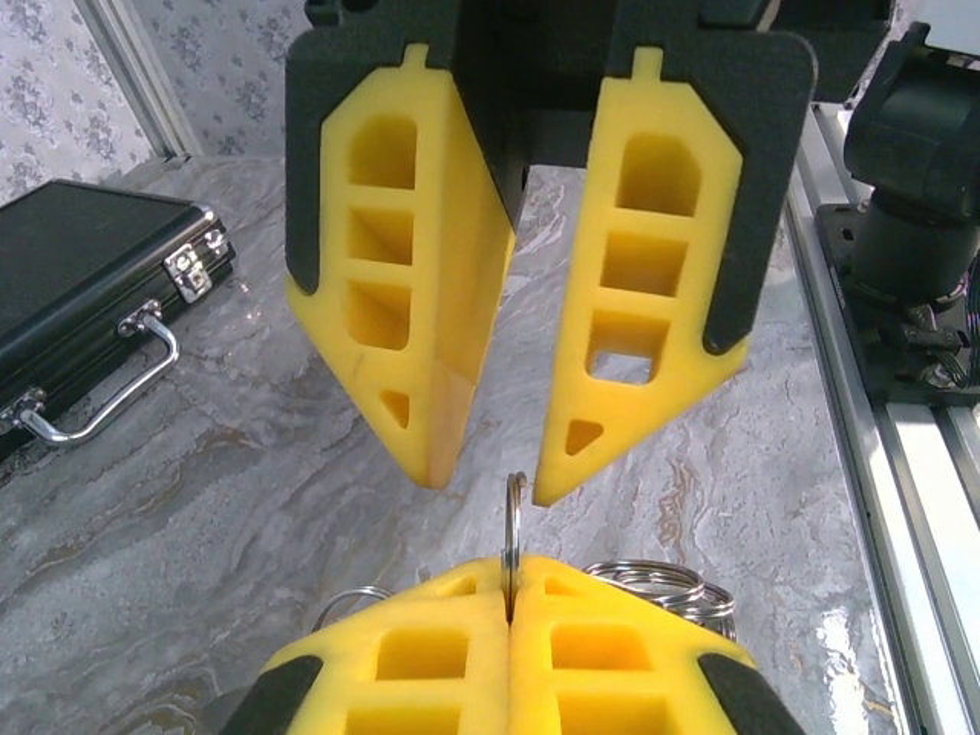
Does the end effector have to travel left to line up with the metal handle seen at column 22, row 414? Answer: yes
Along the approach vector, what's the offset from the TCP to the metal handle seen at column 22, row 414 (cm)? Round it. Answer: 24 cm.
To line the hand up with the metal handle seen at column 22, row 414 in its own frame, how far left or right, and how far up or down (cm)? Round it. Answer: 30 cm left and 11 cm down.
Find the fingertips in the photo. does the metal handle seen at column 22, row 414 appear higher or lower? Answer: Higher.
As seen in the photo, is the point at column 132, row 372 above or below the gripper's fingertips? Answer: Above.
